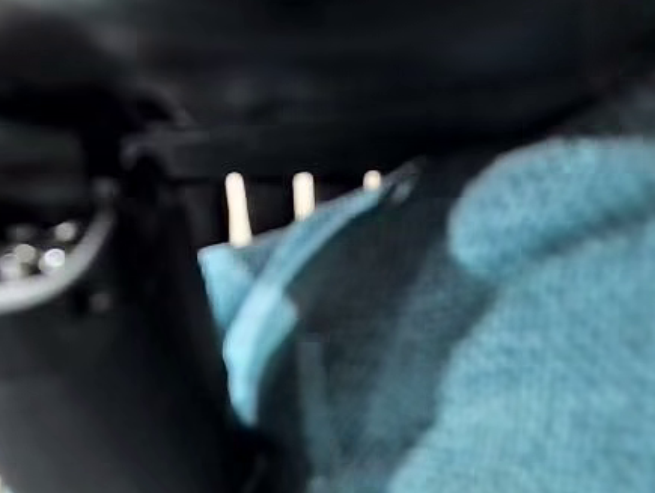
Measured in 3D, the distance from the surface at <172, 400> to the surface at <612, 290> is 6.2 cm.
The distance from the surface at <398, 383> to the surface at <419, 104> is 4.1 cm.
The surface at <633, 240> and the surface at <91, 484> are 8.0 cm apart.
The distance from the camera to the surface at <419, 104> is 6.1 cm.
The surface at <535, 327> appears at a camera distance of 6.3 cm.
